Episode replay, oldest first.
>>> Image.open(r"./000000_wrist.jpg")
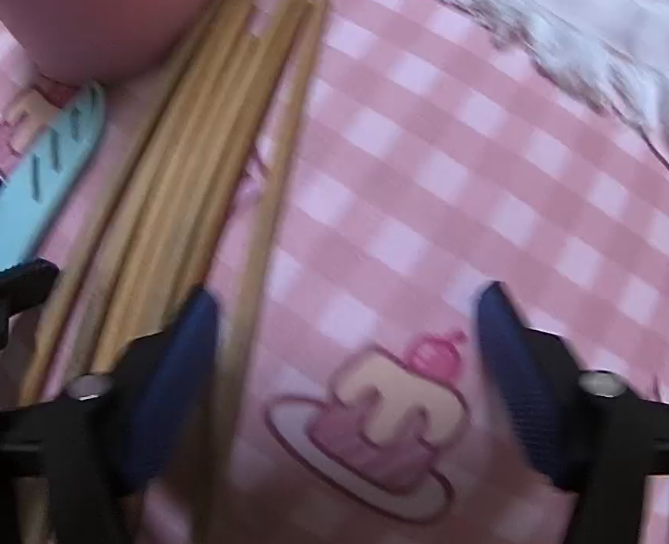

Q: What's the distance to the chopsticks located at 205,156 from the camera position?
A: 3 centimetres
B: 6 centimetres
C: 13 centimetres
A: C
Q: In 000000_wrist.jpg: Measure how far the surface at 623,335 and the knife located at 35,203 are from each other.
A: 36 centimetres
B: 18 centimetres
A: B
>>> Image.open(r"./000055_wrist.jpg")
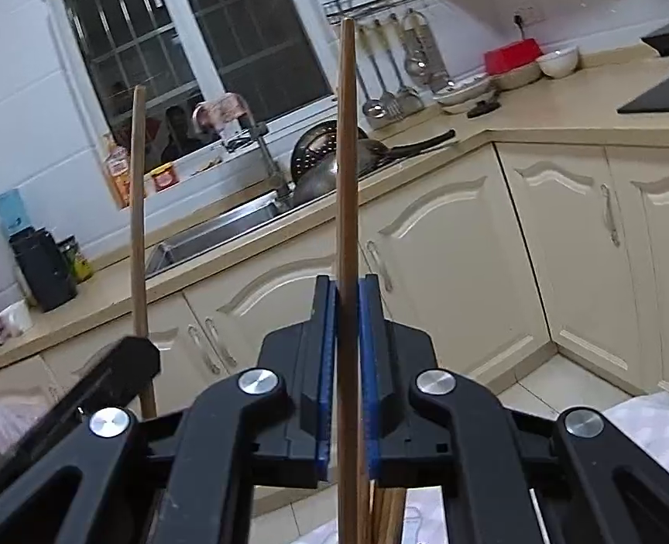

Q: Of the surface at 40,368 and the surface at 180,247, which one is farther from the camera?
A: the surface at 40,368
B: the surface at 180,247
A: B
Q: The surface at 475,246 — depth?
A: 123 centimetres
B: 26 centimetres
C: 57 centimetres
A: A
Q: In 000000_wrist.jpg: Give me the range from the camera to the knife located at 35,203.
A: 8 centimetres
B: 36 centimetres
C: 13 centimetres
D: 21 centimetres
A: C
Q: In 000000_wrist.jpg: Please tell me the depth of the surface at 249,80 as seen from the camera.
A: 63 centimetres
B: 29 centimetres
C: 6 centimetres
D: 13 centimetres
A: D
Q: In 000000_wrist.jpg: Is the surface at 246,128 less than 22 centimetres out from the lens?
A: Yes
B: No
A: A
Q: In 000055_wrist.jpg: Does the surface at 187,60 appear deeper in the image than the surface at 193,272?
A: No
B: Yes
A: B
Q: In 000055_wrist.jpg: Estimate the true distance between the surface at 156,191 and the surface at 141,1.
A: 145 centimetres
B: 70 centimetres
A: B
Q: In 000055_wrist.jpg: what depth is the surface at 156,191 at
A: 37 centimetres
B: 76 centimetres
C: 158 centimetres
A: C
